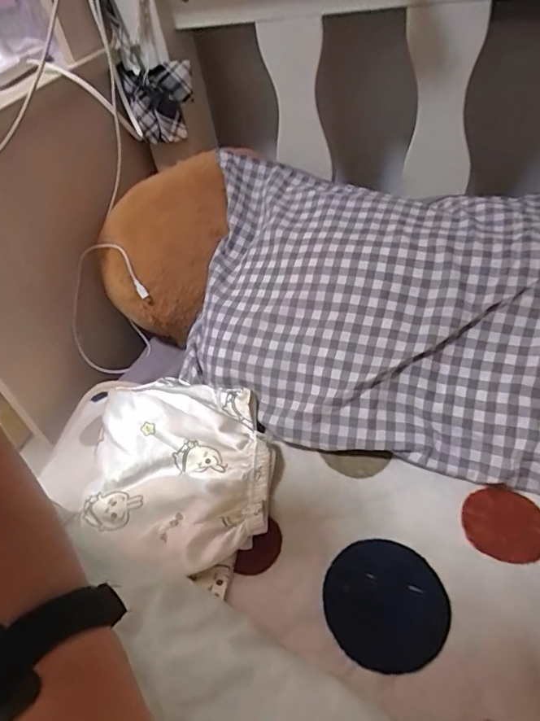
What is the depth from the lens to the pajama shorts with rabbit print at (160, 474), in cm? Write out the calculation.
Opposite edges: (177, 379), (178, 567)
True size parallel to the image plane ≈ 20.4 cm
Apparent size = √((178 - 177)² + (567 - 379)²) = 188 px
Focal length ≈ 500 px
Distance from the camera = focal length · true size / apparent size = 500 · 20.4 / 188 = 54.3 cm
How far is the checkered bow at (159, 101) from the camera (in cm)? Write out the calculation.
Opposite edges: (169, 60), (169, 143)
True size parallel to the image plane ≈ 12.0 cm
Apparent size = 143 - 60 = 83 px
Distance from the camera = focal length · true size / apparent size = 500 · 12.0 / 83 = 72.3 cm
